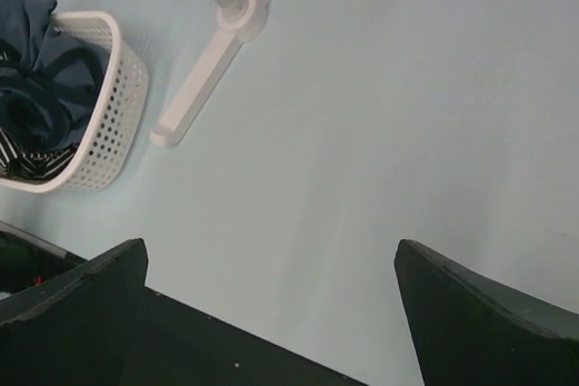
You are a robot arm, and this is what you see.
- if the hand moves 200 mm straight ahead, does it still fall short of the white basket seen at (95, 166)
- Yes.
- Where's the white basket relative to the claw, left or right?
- Left.
